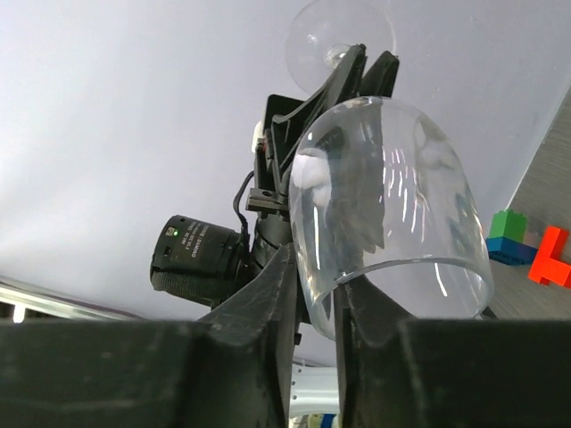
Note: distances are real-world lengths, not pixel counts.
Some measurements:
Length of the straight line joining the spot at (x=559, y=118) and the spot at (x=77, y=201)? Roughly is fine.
814 mm
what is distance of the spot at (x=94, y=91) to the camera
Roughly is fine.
652 mm
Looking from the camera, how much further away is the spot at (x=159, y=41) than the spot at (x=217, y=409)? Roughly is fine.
574 mm
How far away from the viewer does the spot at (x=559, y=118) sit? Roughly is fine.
538 mm
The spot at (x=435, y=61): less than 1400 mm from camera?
yes
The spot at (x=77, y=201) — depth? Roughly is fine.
726 mm
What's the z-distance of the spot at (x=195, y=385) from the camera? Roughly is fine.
39 mm
